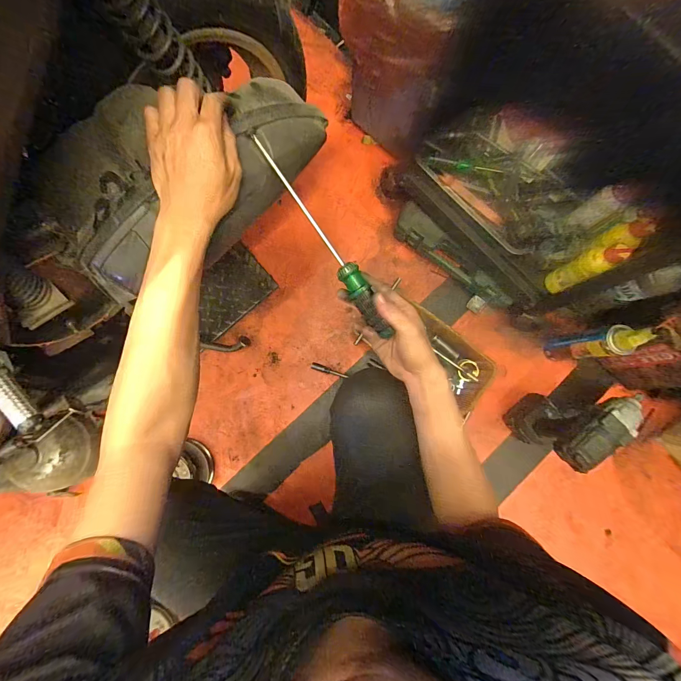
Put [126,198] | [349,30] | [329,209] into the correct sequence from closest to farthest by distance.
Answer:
1. [126,198]
2. [349,30]
3. [329,209]

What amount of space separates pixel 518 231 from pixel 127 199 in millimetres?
696

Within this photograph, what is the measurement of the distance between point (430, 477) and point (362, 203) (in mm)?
721

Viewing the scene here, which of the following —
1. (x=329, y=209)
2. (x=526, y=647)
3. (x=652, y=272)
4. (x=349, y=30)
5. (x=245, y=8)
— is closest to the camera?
(x=526, y=647)

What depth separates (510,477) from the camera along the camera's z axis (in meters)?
0.785

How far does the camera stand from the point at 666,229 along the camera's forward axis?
52.0cm

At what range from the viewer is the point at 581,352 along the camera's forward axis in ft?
2.288

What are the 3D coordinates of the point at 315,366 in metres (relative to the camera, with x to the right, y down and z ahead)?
(-0.063, 0.066, 0.776)

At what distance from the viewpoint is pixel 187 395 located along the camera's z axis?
326 millimetres

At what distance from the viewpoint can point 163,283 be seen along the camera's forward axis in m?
0.303

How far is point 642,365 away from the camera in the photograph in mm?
724

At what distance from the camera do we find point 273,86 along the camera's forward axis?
1.276 feet

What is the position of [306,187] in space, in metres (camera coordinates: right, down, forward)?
(-0.094, -0.419, 0.835)

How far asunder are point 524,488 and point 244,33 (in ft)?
3.504

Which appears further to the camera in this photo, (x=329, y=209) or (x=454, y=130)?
(x=329, y=209)

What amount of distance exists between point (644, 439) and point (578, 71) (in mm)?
873

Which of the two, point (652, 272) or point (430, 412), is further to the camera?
point (652, 272)

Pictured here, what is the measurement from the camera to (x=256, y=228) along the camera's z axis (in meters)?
0.836

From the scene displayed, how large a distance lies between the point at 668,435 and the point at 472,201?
2.389ft

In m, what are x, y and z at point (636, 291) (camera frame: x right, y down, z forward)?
(0.578, -0.096, 0.596)

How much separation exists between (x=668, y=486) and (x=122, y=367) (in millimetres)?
1178

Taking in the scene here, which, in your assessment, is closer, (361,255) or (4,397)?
(4,397)

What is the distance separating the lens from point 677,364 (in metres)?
0.649
